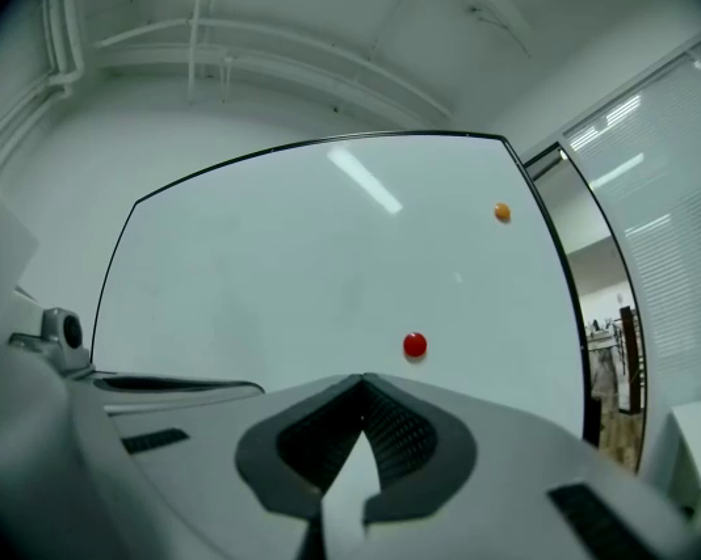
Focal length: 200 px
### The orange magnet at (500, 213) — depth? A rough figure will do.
11 in from the camera.

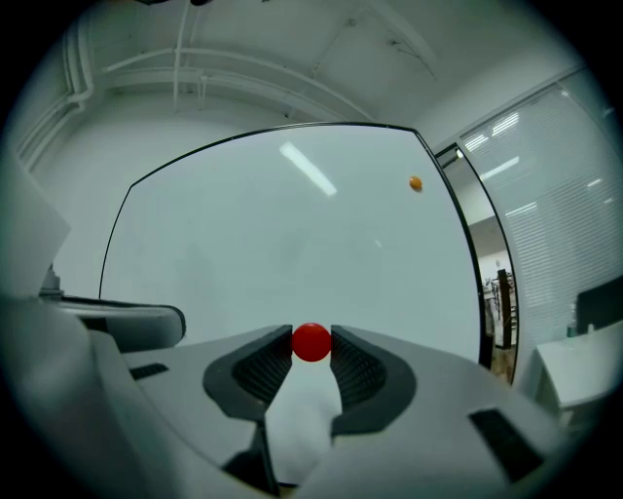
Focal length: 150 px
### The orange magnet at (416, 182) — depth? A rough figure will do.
10 in from the camera.

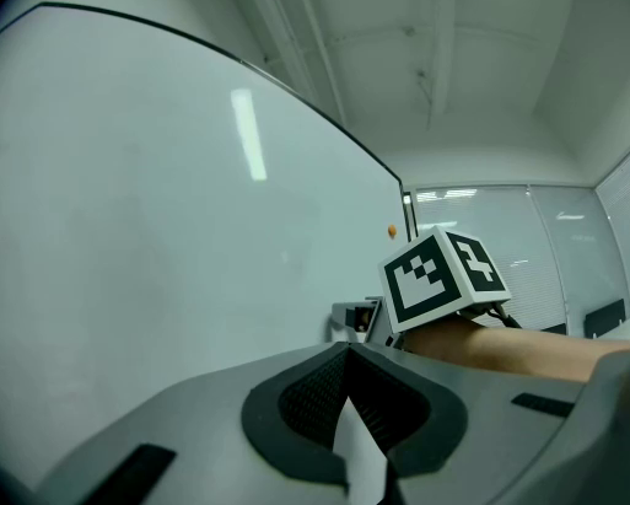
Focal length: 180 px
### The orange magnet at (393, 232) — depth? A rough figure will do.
17 in from the camera.

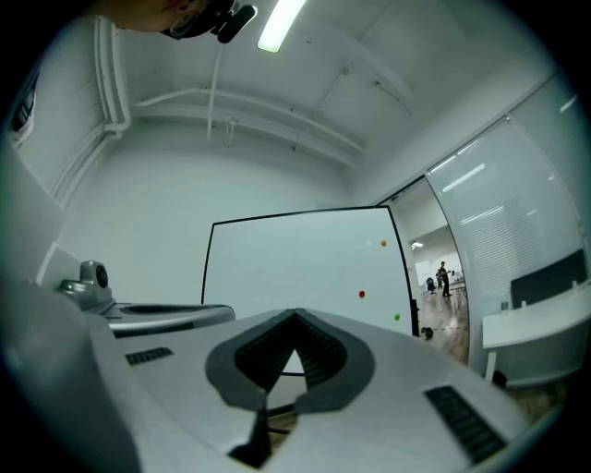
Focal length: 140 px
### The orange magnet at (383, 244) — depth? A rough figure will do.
28 in from the camera.

